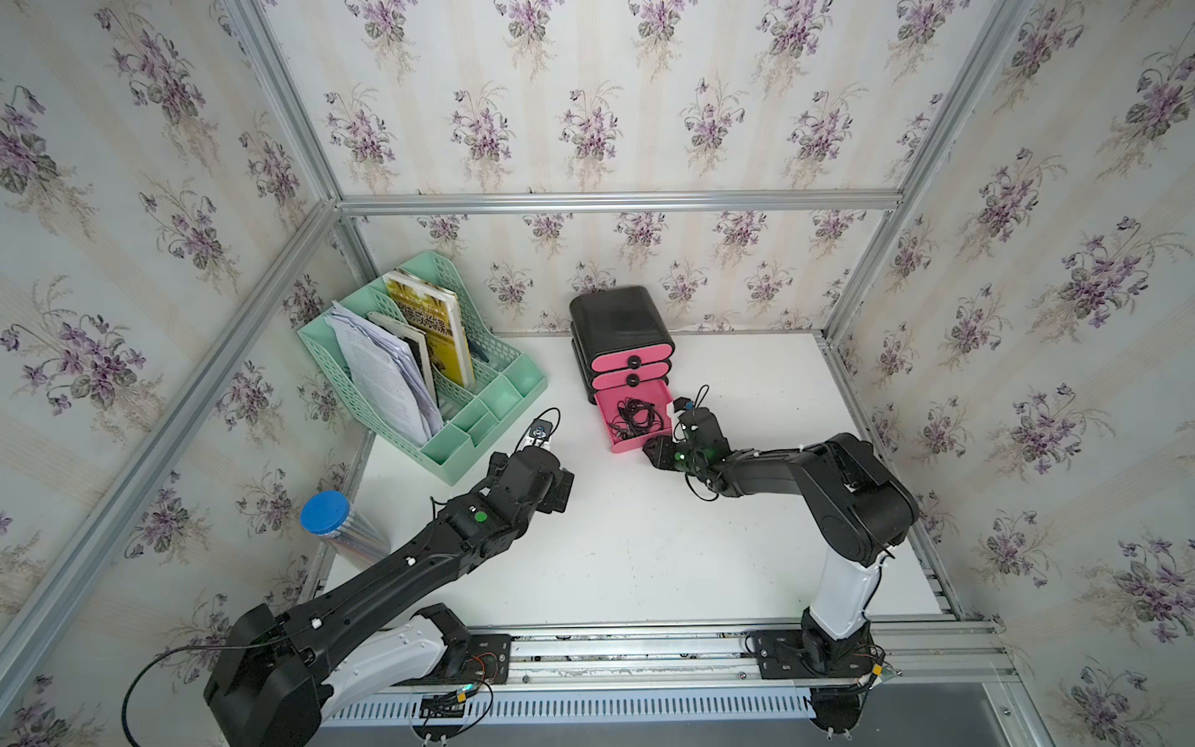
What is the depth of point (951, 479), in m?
0.885
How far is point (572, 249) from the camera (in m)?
1.087
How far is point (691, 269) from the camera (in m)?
1.136
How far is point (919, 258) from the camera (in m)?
0.953
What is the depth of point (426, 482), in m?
0.958
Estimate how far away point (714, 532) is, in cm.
88.9
